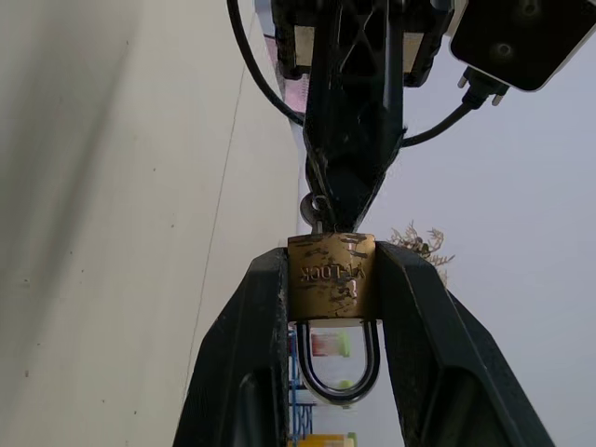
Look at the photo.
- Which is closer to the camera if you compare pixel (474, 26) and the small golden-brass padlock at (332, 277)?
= small golden-brass padlock at (332, 277)
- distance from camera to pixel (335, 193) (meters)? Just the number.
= 0.103
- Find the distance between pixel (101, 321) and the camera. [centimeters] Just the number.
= 21.7
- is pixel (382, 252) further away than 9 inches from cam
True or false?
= False
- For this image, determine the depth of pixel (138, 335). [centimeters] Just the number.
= 25.1
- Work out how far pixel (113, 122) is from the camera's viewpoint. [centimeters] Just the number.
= 24.2
